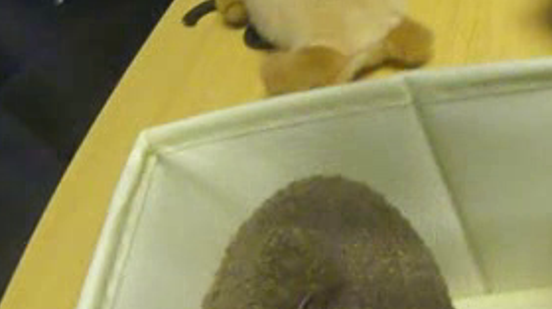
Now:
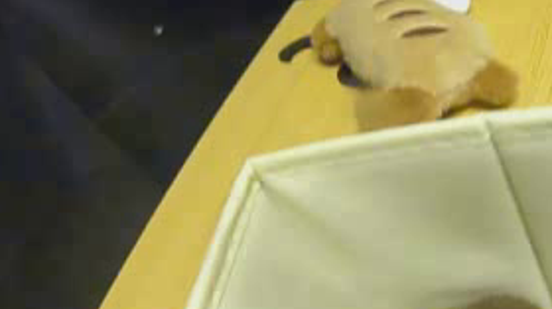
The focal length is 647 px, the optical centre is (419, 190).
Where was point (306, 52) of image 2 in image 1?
[211, 15]
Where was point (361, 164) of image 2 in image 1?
[268, 132]
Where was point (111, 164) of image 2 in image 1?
[13, 142]
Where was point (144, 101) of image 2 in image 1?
[45, 75]
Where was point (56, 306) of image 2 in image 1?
out of view
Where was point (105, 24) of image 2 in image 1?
out of view
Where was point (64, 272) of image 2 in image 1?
out of view
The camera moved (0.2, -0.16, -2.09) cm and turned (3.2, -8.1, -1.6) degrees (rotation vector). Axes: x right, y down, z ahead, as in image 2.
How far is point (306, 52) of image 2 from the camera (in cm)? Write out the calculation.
In image 1: (211, 15)
Lens distortion: too large to triangulate
Depth ~ 62.8 cm
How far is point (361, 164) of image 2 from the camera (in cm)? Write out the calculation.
In image 1: (268, 132)
Lens distortion: too large to triangulate
Depth ~ 23.1 cm
